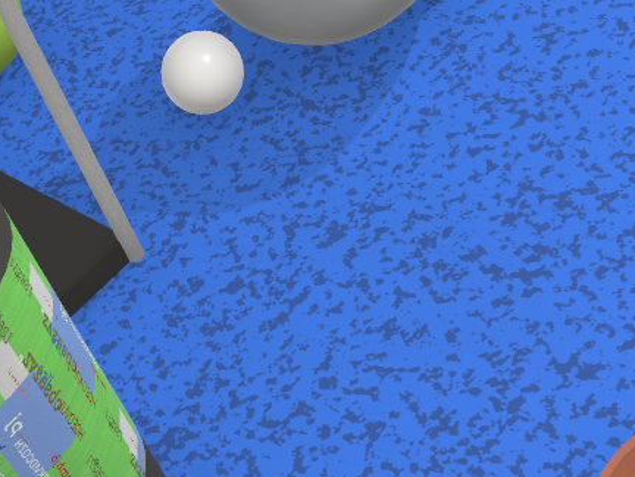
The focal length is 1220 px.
<question>What depth does the camera see the ball at 202,72 at in millimetres? Answer in JSON.</question>
<answer>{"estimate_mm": 613}</answer>
<question>Which one's nearer, the surface at 43,449 or the surface at 578,256? Answer in JSON.</question>
<answer>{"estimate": "surface at 43,449"}</answer>
<question>camera to the surface at 388,62 distance pls
[millimetres] Answer in JSON.</question>
<answer>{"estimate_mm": 634}</answer>
<question>Length of the straight line joining the surface at 493,184 and the ball at 202,72 in millimetres? Answer in JSON.</question>
<answer>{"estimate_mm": 160}</answer>
<question>Give me the depth of the surface at 155,418. [millimetres] Answer in JSON.</question>
<answer>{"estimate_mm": 505}</answer>
<question>Need depth of the surface at 493,184 from the camera. [millimetres] Answer in JSON.</question>
<answer>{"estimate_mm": 551}</answer>
